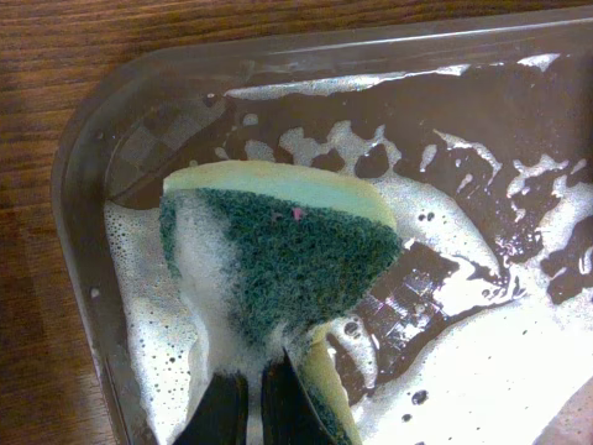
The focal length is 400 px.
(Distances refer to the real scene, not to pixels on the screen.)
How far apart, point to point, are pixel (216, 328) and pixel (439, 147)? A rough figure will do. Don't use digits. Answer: one hundred eighteen millimetres
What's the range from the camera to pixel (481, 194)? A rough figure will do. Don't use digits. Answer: one hundred seventy-three millimetres
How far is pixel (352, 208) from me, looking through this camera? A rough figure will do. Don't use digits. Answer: eighty-four millimetres
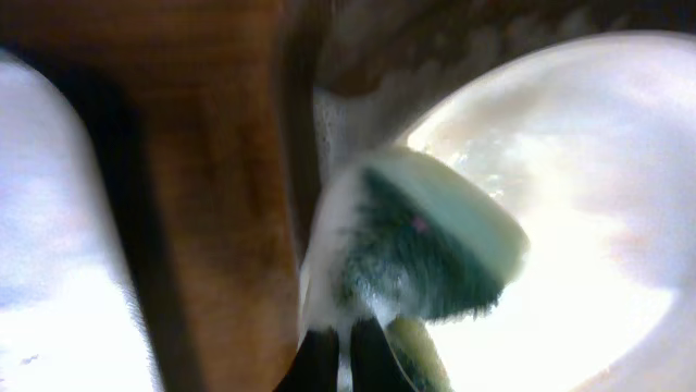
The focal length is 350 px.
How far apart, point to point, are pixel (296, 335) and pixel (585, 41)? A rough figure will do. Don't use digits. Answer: one hundred fifty-three millimetres
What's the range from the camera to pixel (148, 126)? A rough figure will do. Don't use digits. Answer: one hundred thirteen millimetres
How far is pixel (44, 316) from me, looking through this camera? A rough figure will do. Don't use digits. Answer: one hundred thirty-two millimetres
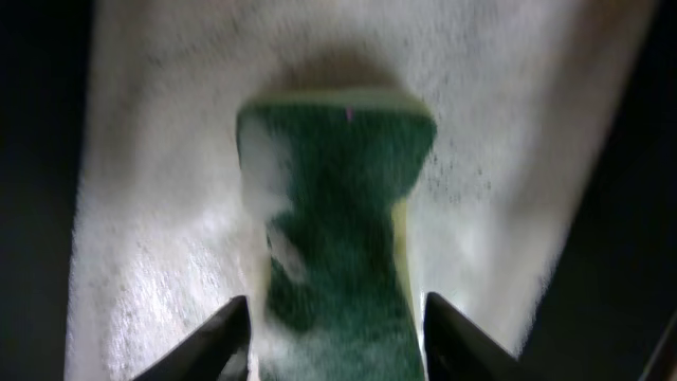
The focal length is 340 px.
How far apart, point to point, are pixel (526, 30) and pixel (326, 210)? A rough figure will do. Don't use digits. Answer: ninety millimetres
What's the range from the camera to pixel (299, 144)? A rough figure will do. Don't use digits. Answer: eighty-seven millimetres
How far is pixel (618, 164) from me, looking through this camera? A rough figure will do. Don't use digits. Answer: one hundred fifteen millimetres
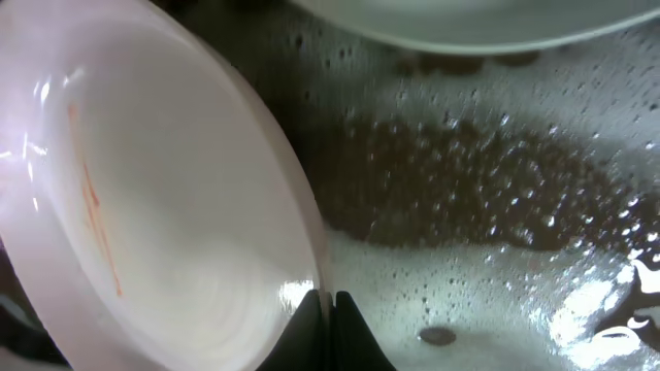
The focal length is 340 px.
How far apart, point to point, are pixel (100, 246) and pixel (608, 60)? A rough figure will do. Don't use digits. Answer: two hundred thirteen millimetres
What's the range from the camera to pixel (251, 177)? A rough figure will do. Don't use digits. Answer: one hundred twenty-seven millimetres
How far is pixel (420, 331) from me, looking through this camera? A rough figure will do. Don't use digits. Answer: one hundred forty-two millimetres
